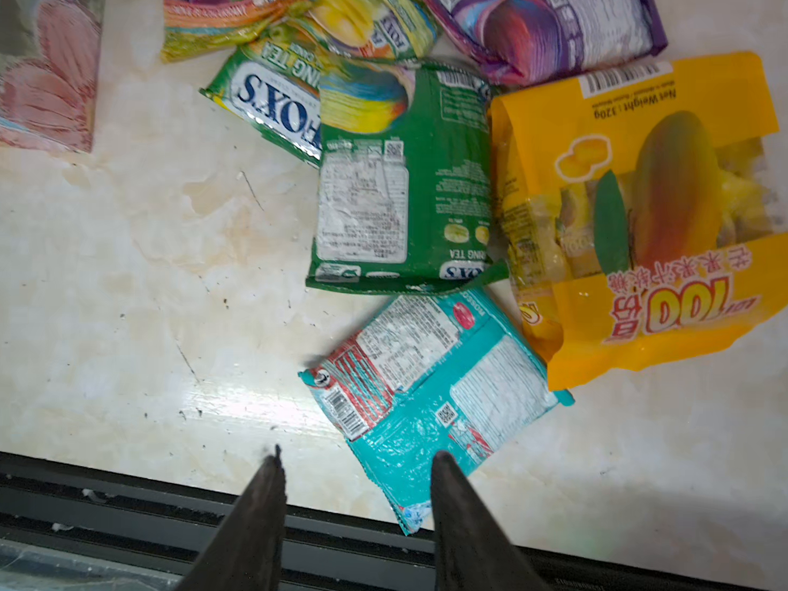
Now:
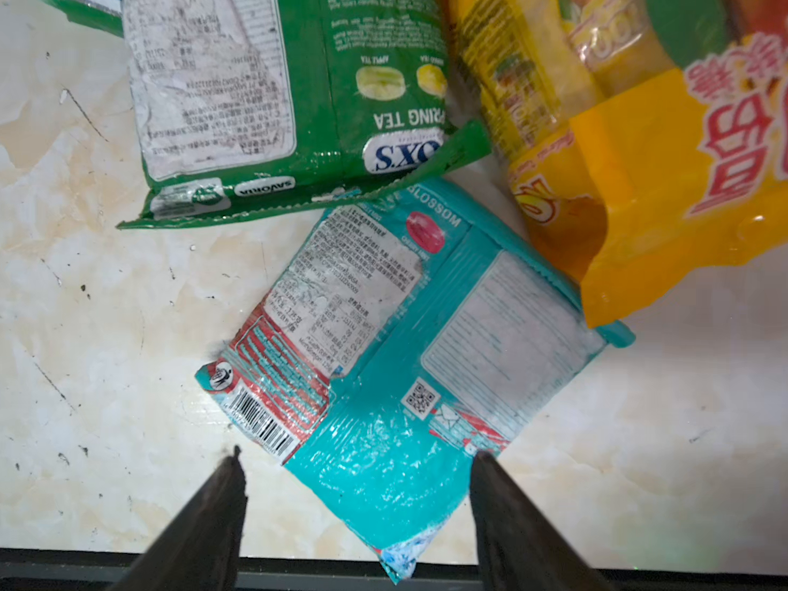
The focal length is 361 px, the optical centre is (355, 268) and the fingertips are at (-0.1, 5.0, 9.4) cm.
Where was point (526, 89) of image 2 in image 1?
[533, 259]
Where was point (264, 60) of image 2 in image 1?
[395, 207]
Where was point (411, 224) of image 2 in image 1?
[456, 309]
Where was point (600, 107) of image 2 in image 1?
[566, 282]
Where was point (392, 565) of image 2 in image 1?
[407, 520]
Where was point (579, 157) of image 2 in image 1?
[554, 302]
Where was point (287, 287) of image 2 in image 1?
[374, 331]
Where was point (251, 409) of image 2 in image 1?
[340, 402]
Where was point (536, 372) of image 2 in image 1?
[515, 411]
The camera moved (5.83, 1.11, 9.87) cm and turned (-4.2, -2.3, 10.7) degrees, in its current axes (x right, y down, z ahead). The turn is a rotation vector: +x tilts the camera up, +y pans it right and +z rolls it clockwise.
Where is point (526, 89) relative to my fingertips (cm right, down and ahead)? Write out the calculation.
In image 1: (533, 259)
Lens distortion: small, but non-square pixels can throw off triangulation
Depth: about 11.3 cm
Right of the camera: about 5.4 cm
Down from the camera: about -5.2 cm
Offset = (right, down, depth) - fingertips = (5.4, -5.2, 11.3) - (-0.1, 5.0, 9.4) = (5.5, -10.2, 1.9) cm
Between the fingers? no
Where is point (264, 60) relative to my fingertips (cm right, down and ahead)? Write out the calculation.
In image 1: (395, 207)
Lens distortion: small
With the camera's turn undone = (395, 207) rotated by (4.2, 2.3, -10.7) degrees = (396, 171)
Parallax in x = 396 - 264 = 132 px
Pixels from centre = 396 - 355 = 41 px
Depth = (focal length * move right - pixels from centre * move ahead) / parallax = (361 * 5.83 - 41 * 9.87) / 132 = (2104.63 - 404.67) / 132 = 1699.96 / 132 = 12.9 cm
Right of the camera: about -3.2 cm
Down from the camera: about -6.9 cm
Offset = (right, down, depth) - fingertips = (-3.2, -6.9, 12.9) - (-0.1, 5.0, 9.4) = (-3.1, -11.9, 3.5) cm
Between the fingers? no
